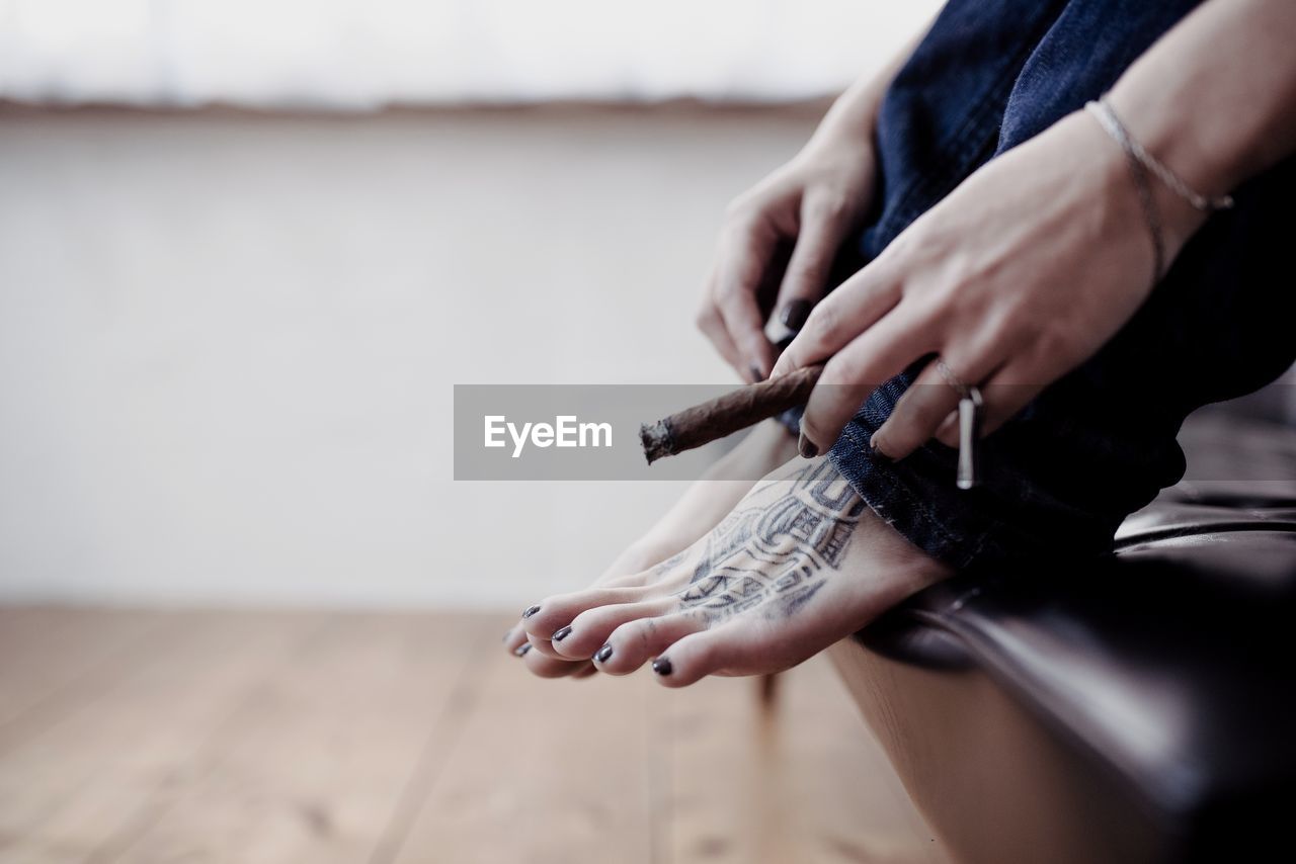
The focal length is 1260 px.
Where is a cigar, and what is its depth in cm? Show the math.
Location: (727, 414)
Endpoints: (644, 446), (822, 370)
Size in pixels = sqrt((822 - 644)**2 + (446 - 370)**2) = 194 px
True size ~ 8.0 cm
Depth = focal length * true size / size in pixels = 1260 * 8.0 / 194 = 52.0 cm
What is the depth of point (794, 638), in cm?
57.0
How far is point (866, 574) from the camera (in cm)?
56.6
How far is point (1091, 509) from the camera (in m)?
0.534
